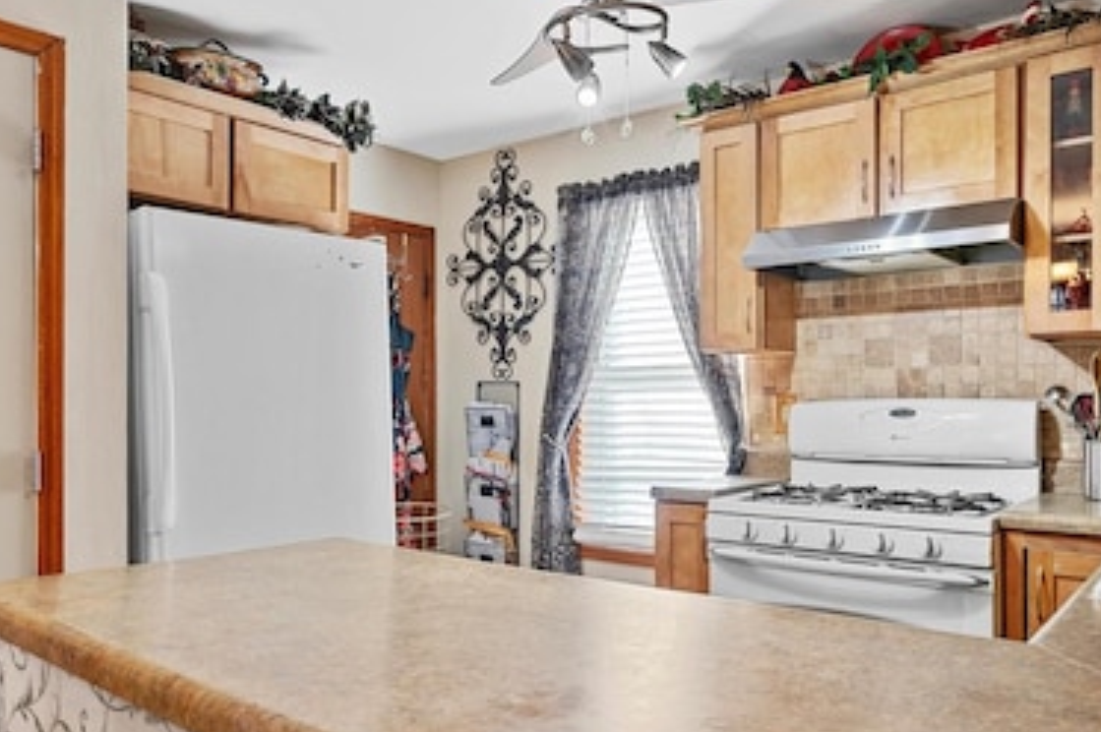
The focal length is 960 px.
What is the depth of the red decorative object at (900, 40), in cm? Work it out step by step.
Edge pixels: (856, 51), (946, 45)
Physical size ≈ 28.9 cm
Size in pixels = √((946 - 856)² + (51 - 45)²) = 90 px
Distance = focal length × physical size / size in pixels = 960 × 28.9 / 90 = 308.3 cm
